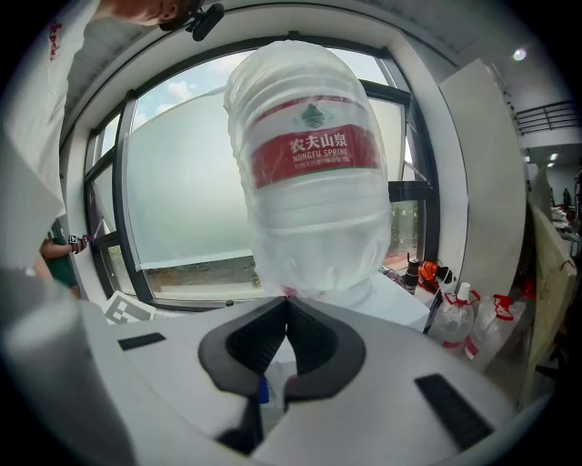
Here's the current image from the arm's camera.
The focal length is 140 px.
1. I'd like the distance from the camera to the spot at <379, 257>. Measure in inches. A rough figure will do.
Around 7 in.
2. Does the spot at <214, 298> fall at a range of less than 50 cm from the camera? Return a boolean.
False
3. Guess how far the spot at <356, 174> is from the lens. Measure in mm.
Around 145 mm.
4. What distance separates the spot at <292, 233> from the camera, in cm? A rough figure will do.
Around 17 cm.
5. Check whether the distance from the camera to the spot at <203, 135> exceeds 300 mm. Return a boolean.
True
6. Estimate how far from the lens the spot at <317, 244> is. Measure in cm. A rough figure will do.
Around 16 cm.
